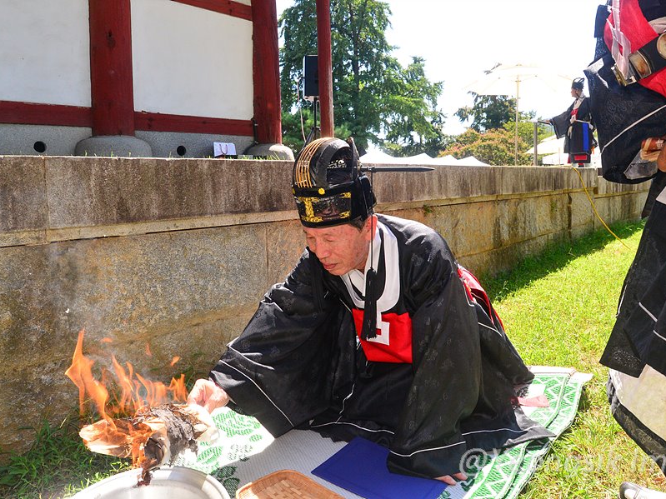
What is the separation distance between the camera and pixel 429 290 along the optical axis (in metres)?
2.70

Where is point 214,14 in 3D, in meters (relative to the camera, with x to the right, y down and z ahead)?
(-1.75, -3.48, 8.07)

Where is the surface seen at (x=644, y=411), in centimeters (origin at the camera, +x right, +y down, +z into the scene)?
(133, 69, 238)

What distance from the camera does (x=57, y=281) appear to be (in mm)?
2953

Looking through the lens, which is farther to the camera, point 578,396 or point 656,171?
point 578,396

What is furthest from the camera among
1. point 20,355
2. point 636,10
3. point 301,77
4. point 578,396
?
point 301,77

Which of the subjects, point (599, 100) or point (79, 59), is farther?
point (79, 59)

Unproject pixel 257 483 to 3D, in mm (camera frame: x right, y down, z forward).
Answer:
(-338, 1042, 2432)

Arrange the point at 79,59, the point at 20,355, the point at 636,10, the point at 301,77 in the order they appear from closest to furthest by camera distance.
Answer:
1. the point at 636,10
2. the point at 20,355
3. the point at 79,59
4. the point at 301,77

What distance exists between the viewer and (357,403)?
3169 mm

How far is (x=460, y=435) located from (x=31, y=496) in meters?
2.03

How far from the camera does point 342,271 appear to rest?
108 inches

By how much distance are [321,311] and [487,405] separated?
41.4 inches

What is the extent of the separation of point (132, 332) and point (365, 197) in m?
1.73

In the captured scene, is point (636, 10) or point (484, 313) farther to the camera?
point (484, 313)

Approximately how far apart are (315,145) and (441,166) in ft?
13.3

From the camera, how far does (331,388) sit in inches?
129

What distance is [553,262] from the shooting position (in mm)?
8794

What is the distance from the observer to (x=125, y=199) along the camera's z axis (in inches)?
125

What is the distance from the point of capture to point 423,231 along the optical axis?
2.85 m

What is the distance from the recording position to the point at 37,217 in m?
2.80

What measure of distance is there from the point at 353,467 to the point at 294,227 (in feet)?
6.93

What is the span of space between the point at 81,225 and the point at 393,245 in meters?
1.71
